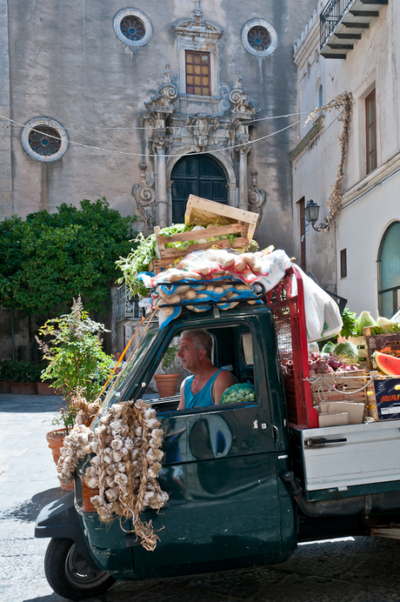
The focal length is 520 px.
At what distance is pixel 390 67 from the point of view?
1145cm

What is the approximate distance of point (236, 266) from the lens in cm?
329

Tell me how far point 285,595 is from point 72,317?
12.5 feet

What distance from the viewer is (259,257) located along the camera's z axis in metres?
3.54

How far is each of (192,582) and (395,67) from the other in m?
11.1

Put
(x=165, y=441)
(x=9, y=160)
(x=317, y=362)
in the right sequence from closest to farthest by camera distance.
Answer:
(x=165, y=441), (x=317, y=362), (x=9, y=160)

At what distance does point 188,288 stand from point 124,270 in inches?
33.6

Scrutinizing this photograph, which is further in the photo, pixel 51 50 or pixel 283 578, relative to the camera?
pixel 51 50

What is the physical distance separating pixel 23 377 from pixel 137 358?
13043mm

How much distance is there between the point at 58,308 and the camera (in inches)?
620

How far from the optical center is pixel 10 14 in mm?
17484

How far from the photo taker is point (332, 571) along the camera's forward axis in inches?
157

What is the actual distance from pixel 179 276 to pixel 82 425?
3.88 feet

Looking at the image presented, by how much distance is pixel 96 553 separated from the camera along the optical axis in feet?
10.4

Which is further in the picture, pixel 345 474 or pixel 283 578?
pixel 283 578

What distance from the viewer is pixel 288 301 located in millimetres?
3658

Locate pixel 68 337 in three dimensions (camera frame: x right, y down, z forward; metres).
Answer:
(-1.55, 0.42, 6.10)

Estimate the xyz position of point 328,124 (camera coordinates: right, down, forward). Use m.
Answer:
(3.84, -5.27, 15.56)

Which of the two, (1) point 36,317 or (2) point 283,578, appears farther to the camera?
(1) point 36,317

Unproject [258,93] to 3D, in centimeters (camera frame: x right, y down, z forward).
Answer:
(220, -779, 1952)

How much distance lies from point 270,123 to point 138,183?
5600 mm

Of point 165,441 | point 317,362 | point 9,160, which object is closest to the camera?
point 165,441

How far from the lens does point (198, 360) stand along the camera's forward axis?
3.77 metres
